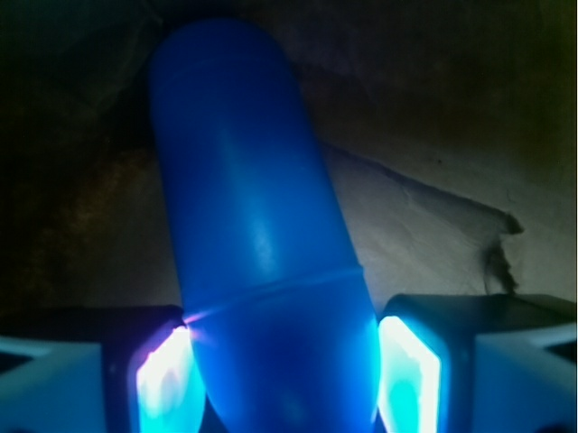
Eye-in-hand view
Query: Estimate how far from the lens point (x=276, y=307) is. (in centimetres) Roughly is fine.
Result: around 6 centimetres
